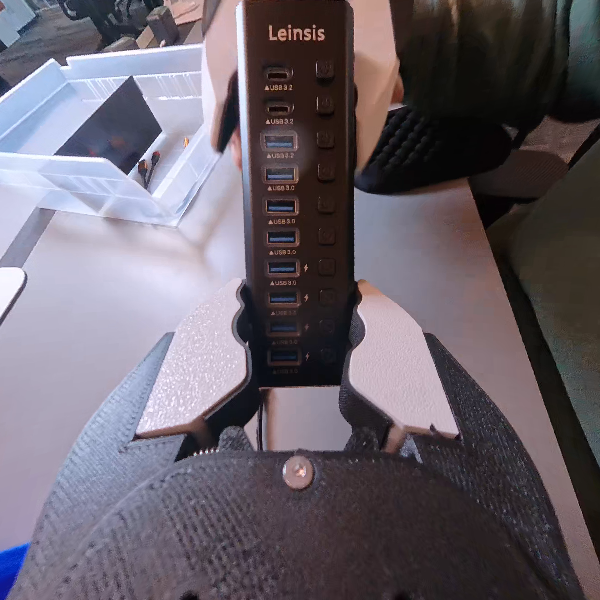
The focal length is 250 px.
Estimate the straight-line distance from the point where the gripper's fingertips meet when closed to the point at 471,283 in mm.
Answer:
173

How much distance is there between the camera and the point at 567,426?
6.75 inches

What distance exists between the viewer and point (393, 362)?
7.9 cm

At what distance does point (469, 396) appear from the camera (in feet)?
0.23

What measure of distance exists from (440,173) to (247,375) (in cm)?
30.5

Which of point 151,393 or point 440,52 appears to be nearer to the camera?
point 151,393

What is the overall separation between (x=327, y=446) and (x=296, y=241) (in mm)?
158

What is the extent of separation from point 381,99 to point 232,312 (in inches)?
4.92

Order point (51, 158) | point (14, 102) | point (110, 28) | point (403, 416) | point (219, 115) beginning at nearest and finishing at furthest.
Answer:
point (403, 416)
point (219, 115)
point (51, 158)
point (14, 102)
point (110, 28)

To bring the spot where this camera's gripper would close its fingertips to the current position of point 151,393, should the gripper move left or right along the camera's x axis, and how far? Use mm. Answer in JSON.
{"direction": "left", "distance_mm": 40}

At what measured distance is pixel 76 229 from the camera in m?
0.35

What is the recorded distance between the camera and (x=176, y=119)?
398 mm

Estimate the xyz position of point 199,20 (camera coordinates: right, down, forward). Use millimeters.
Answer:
(-303, -846, 762)

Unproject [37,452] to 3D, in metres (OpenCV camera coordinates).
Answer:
(-0.232, 0.135, 0.222)

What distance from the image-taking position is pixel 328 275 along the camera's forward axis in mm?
113

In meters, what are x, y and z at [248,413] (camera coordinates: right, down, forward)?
(-0.016, 0.035, 0.077)

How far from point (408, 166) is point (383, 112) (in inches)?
6.83

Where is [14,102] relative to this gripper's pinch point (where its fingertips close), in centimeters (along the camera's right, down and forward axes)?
(-39.9, -26.7, 20.7)

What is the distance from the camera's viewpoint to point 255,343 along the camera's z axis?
0.379ft

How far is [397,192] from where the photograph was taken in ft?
0.94

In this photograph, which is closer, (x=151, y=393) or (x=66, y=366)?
(x=151, y=393)

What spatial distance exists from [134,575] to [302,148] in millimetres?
130

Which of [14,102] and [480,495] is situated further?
[14,102]

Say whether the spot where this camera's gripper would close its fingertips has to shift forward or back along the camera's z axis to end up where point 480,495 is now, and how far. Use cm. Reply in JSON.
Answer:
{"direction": "back", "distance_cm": 9.4}

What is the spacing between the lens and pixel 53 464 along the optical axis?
0.706ft

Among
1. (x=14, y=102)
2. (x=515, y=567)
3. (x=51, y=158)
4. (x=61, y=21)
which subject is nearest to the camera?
(x=515, y=567)

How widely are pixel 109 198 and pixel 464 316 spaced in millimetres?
396
